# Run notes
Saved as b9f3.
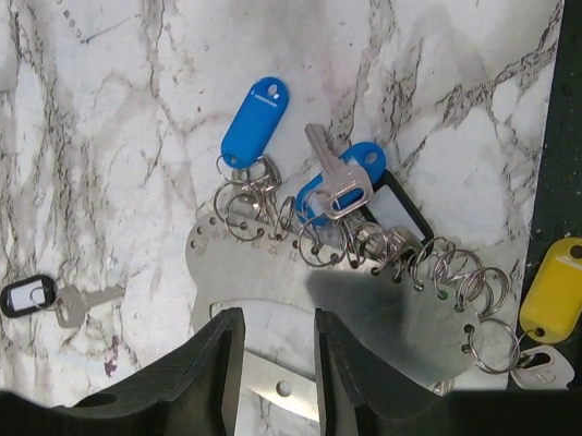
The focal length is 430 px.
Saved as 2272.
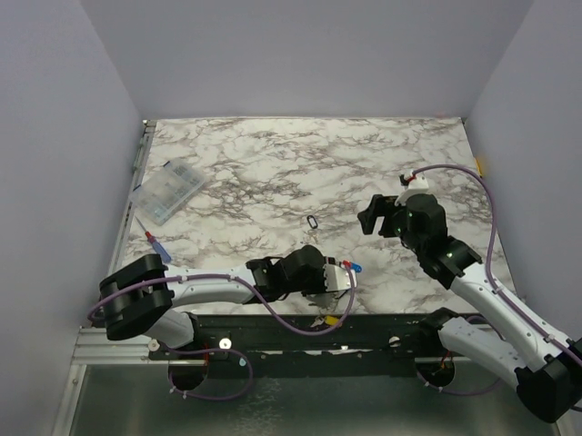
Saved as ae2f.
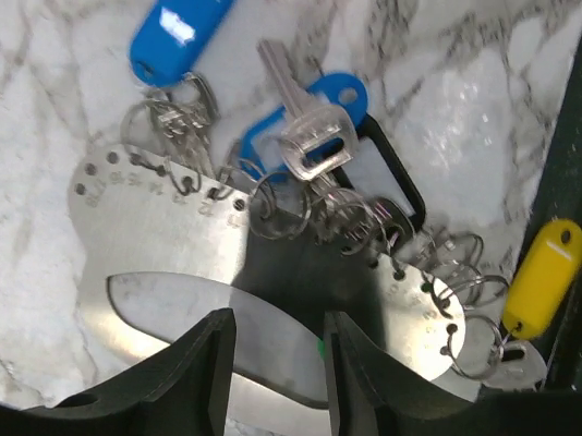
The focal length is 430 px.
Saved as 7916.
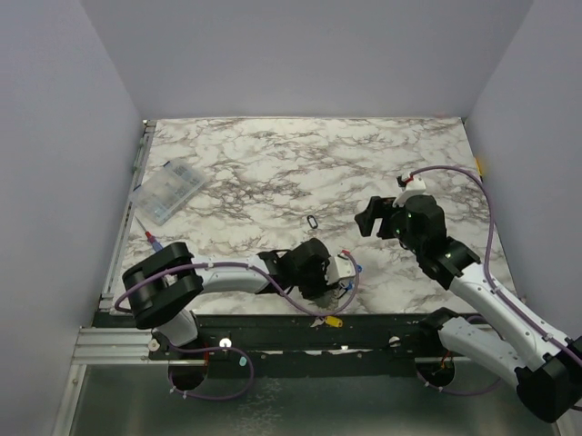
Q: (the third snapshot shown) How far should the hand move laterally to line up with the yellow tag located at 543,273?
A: right 97 millimetres
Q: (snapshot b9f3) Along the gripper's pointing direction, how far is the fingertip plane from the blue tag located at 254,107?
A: 117 millimetres
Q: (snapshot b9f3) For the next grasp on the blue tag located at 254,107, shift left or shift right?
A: left
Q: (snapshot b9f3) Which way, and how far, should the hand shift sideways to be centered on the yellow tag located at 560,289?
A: right 117 millimetres
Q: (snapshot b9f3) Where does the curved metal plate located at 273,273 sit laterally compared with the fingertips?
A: left 6 millimetres
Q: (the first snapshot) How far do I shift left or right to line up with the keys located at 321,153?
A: right 18 millimetres
